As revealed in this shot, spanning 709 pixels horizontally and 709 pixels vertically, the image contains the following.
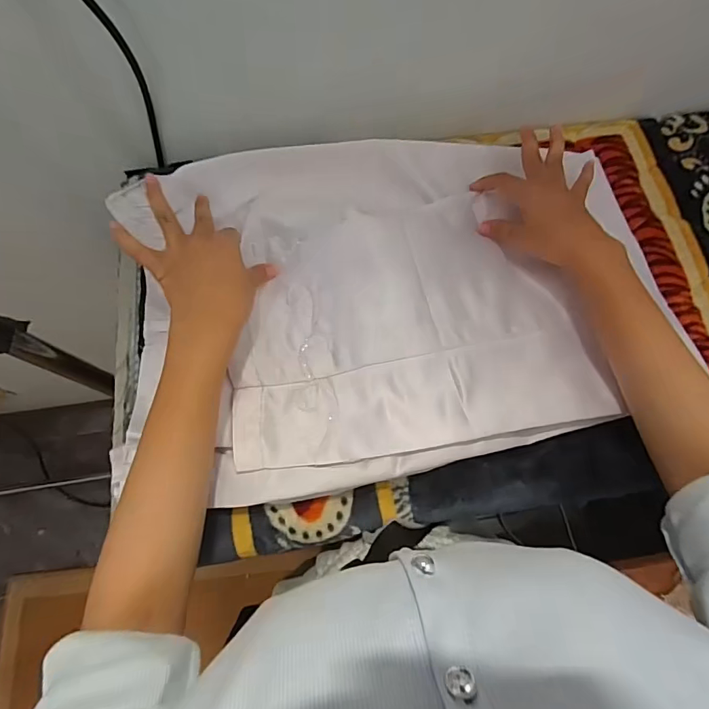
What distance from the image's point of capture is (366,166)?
463 millimetres

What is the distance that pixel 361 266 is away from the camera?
410mm

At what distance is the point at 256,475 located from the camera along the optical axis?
356 mm

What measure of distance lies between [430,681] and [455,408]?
0.723 feet

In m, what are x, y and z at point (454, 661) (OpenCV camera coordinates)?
(0.041, 0.124, 0.179)

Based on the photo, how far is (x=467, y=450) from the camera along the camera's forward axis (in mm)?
363

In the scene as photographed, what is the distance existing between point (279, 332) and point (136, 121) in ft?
0.857

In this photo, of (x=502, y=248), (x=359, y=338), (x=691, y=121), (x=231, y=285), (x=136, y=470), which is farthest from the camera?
(x=691, y=121)

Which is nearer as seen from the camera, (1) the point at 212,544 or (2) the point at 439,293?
(1) the point at 212,544

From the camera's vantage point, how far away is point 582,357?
0.394 m

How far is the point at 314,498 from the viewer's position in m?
0.373

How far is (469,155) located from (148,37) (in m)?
0.321

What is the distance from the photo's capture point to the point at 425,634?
0.191m

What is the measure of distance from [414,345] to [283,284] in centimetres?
13.7

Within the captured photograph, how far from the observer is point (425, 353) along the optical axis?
38.1 cm

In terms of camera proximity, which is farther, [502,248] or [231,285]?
[502,248]

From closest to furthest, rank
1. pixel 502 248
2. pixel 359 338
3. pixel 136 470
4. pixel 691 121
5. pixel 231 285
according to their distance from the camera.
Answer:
pixel 136 470 < pixel 231 285 < pixel 359 338 < pixel 502 248 < pixel 691 121

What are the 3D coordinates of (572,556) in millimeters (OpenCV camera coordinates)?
(119, 110, 240)

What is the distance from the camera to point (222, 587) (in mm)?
505

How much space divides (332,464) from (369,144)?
0.323 metres

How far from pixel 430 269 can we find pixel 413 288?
2.9cm

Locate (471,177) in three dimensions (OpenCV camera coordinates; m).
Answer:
(0.124, -0.188, 0.463)

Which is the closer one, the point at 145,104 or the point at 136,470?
the point at 136,470
